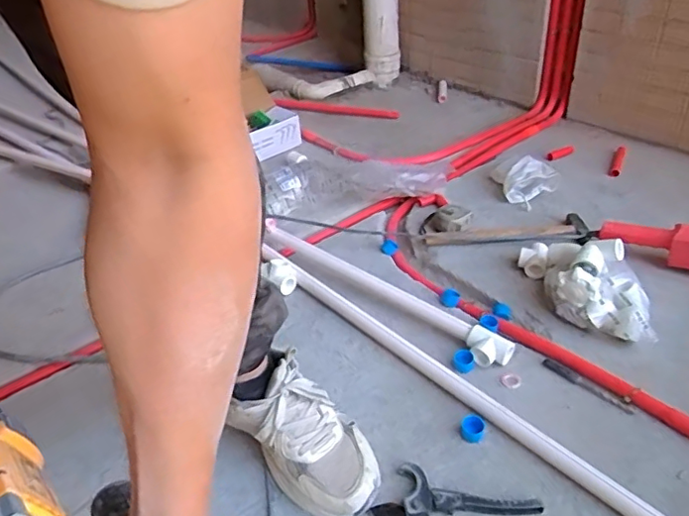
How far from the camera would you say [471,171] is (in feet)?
4.362

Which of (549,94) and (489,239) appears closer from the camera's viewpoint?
(489,239)

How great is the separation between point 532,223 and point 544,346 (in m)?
0.358

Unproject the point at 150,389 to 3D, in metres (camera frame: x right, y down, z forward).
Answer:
(-0.106, 0.072, 0.319)

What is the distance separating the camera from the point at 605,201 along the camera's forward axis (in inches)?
47.73

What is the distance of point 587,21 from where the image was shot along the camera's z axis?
1.386 m

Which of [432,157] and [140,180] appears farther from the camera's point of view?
[432,157]

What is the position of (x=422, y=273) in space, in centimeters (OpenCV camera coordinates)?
(14.7, 3.0, 105.3)

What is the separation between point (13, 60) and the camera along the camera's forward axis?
83.71 inches

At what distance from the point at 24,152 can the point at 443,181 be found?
1046mm

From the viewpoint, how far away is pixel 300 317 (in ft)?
3.065

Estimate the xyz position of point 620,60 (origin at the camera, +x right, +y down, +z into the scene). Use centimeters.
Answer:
(68.4, -49.0, 136.0)

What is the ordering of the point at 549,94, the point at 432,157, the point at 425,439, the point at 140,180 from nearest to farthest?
the point at 140,180 → the point at 425,439 → the point at 432,157 → the point at 549,94

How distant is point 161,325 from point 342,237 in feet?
2.554

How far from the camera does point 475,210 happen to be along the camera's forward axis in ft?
3.801

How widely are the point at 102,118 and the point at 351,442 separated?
1.674 ft

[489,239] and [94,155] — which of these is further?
[489,239]

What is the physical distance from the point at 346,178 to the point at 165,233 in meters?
0.930

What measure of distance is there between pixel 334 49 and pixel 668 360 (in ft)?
5.463

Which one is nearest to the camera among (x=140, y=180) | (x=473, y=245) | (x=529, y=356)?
(x=140, y=180)

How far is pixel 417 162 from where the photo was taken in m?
1.304

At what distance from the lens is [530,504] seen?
63.2 cm

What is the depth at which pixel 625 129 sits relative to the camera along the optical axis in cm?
141.8
